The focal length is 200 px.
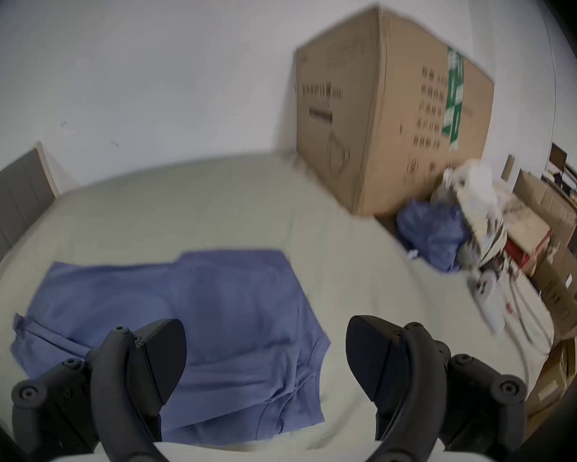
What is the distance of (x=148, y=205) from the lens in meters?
0.521

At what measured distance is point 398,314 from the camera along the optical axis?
287 mm

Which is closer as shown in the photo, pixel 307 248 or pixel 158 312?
pixel 158 312

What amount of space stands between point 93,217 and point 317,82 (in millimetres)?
907

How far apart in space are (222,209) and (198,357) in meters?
0.371

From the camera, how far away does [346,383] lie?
20.8cm

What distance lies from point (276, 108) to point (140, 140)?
68.3 cm

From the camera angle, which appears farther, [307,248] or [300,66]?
[300,66]

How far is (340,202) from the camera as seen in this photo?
1.840 feet

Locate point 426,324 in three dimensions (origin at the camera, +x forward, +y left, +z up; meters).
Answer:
(0.266, -0.234, -0.155)

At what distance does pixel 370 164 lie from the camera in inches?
16.57

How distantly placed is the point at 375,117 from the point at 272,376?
0.484 meters

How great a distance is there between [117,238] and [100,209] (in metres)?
0.270

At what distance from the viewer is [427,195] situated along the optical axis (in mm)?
508

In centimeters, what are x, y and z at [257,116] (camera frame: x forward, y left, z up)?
(83.6, 13.4, 53.2)

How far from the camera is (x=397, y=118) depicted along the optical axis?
355mm

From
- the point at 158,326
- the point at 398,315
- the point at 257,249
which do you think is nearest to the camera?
the point at 158,326

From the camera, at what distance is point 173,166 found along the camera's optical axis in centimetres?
79.8

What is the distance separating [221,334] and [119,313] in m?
0.196

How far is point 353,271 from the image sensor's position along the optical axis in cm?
36.0

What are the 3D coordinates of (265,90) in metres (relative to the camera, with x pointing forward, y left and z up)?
(0.765, 0.092, 0.636)

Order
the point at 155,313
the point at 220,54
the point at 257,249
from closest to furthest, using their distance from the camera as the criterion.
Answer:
the point at 155,313 < the point at 257,249 < the point at 220,54

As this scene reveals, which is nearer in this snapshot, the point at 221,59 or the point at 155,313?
the point at 155,313
